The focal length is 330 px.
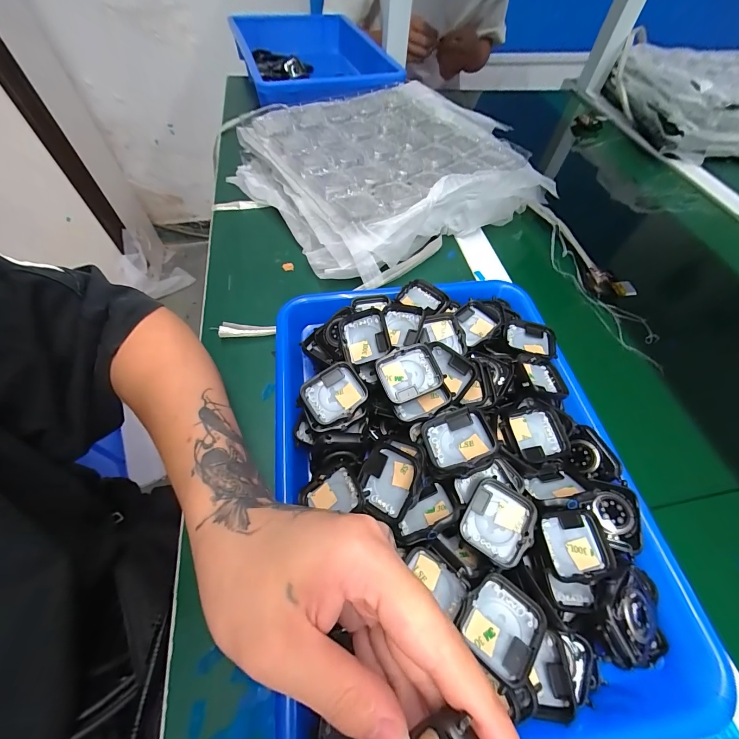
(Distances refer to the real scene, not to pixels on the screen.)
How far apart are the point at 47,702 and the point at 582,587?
358 millimetres

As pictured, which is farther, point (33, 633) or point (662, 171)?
point (662, 171)

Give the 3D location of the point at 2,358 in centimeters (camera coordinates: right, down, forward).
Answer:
(-21.9, -0.7, 19.8)

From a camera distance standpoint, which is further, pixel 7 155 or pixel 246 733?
pixel 7 155

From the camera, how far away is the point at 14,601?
8.52 inches

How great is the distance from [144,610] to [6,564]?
0.113 metres

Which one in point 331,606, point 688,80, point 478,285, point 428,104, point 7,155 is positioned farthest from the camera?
point 7,155

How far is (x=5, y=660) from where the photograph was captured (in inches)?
8.32

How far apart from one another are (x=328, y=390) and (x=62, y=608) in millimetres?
244

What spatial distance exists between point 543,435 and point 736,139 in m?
0.672

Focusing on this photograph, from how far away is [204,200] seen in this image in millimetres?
1350

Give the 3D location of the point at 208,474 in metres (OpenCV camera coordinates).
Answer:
(-0.083, 0.054, 0.171)

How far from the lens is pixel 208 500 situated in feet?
0.528

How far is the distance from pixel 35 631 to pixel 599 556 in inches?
14.67

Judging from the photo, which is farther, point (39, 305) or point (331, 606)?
point (39, 305)

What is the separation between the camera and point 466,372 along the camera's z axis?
0.811ft

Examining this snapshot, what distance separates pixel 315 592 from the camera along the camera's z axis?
0.408ft

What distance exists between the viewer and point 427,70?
841mm

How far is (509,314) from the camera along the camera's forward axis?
0.327 m

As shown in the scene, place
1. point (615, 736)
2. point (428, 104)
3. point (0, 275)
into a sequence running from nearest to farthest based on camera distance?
point (615, 736), point (0, 275), point (428, 104)

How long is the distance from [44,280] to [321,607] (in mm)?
263

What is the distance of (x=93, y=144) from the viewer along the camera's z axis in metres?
1.032

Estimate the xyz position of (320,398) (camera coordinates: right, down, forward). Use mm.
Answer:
(-36, 21, 244)
